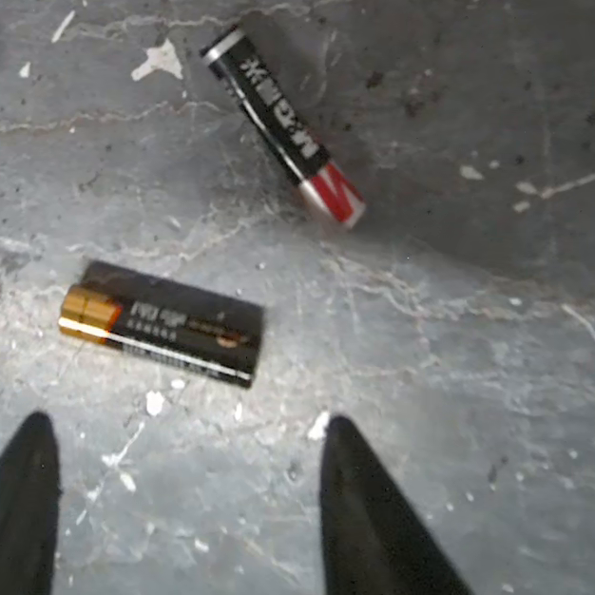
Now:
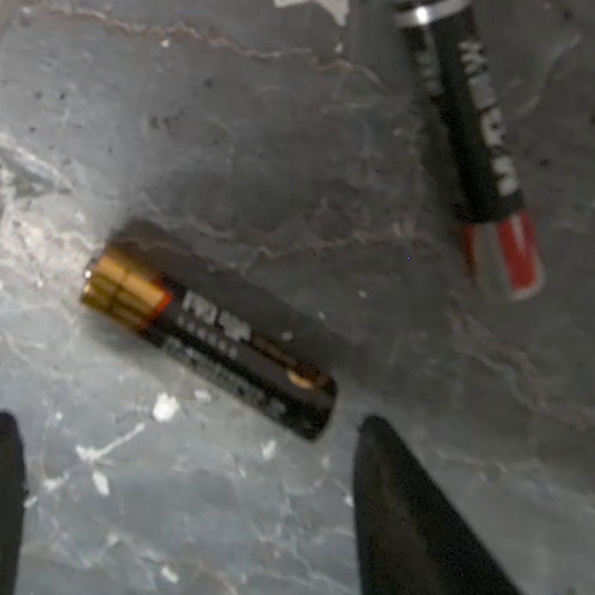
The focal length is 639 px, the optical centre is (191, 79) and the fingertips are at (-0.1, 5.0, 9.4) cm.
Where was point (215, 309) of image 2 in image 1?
[157, 309]
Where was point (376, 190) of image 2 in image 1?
[243, 185]
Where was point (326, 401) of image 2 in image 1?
[249, 353]
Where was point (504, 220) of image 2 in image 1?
[315, 175]
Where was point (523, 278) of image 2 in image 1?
[344, 212]
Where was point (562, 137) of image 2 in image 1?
[352, 104]
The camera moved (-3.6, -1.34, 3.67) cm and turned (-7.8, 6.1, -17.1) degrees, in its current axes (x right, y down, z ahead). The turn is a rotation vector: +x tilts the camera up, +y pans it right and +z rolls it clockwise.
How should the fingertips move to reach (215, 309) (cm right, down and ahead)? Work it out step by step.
Same point in image 1: (157, 309)
Lens distortion: small
Without the rotation = (157, 309) rotated by (7.8, -6.1, 17.1) degrees = (39, 189)
Disparity in x = 39 - 215 = -176 px
Pixels from centre = 39 - 191 = -152 px
Depth = (focal length * move right - pixels from centre * move ahead) / disparity = (639 * (-3.6) - (-152) * 3.67) / (-176) = (-2300.4 - (-557.84)) / (-176) = -1742.56 / (-176) = 9.9 cm
Right of the camera ≈ 0.4 cm
Down from the camera ≈ 3.3 cm
From the fingertips = (right, down, depth) - fingertips = (0.4, 3.3, 9.9) - (-0.1, 5.0, 9.4) = (0.5, -1.7, 0.5) cm
Is that point where the fingertips would close? maybe
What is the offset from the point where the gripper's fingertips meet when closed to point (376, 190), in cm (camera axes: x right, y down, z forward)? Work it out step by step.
Same point in image 1: (243, 185)
Lens distortion: small
Without the rotation = (243, 185) rotated by (7.8, -6.1, 17.1) degrees = (155, 99)
Disparity in x = 155 - 376 = -221 px
Pixels from centre = 155 - 191 = -36 px
Depth = (focal length * move right - pixels from centre * move ahead) / disparity = (639 * (-3.6) - (-36) * 3.67) / (-221) = (-2300.4 - (-132.12)) / (-221) = -2168.28 / (-221) = 9.8 cm
Right of the camera = (x - centre x) * depth / focal length = (376 - 191) * 9.8 / 639 = 2.8 cm
Down from the camera = (y - centre y) * depth / focal length = (190 - 79) * 9.8 / 639 = 1.7 cm
From the fingertips = (right, down, depth) - fingertips = (2.8, 1.7, 9.8) - (-0.1, 5.0, 9.4) = (2.9, -3.3, 0.4) cm
Is that point where the fingertips would close? no
